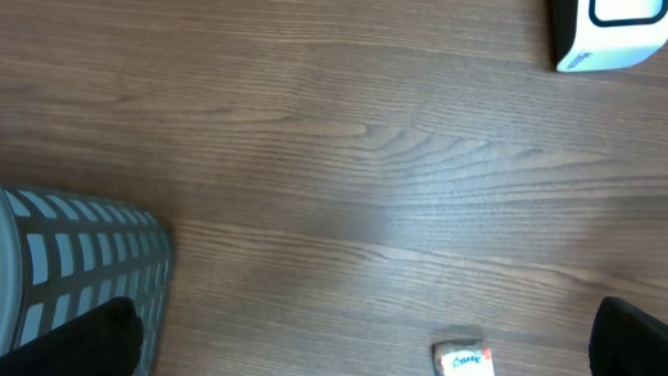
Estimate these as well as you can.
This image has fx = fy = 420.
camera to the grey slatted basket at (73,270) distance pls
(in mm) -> Roughly 248 millimeters from the viewpoint.
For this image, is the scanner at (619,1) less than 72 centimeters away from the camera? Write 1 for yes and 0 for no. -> 1
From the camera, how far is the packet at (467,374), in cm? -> Depth: 39.8 centimeters.
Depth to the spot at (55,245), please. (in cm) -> The depth is 23.6 centimeters.
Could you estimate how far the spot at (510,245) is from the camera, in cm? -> Looks like 43.0 centimeters.
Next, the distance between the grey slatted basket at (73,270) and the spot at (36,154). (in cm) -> roughly 28.7 centimeters
